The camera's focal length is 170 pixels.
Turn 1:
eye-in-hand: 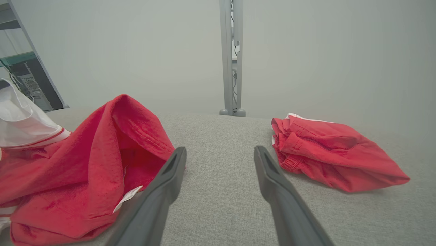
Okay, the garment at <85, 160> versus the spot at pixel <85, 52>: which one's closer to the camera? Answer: the garment at <85, 160>
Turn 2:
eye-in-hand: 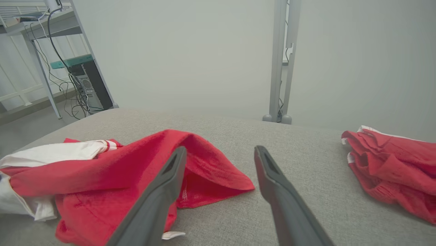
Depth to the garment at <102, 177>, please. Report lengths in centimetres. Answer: 18.3 cm
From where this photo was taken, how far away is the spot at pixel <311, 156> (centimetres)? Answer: 27.3 cm
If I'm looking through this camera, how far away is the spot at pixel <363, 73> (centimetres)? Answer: 51.3 cm
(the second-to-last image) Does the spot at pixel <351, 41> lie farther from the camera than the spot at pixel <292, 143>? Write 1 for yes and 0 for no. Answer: 1
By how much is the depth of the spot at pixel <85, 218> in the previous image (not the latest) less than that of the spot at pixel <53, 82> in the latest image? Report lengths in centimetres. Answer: 165.7 cm
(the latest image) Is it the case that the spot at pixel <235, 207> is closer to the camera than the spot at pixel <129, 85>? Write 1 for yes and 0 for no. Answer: 1
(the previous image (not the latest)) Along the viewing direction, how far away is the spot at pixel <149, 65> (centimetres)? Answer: 72.5 cm
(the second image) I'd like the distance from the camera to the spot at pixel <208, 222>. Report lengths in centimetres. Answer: 19.3 cm
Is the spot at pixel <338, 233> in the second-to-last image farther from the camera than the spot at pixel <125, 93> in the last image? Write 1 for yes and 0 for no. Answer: 0
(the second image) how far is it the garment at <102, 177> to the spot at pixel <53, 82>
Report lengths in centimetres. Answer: 245.2 cm
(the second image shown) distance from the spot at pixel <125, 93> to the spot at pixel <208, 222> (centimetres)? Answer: 103.8 cm
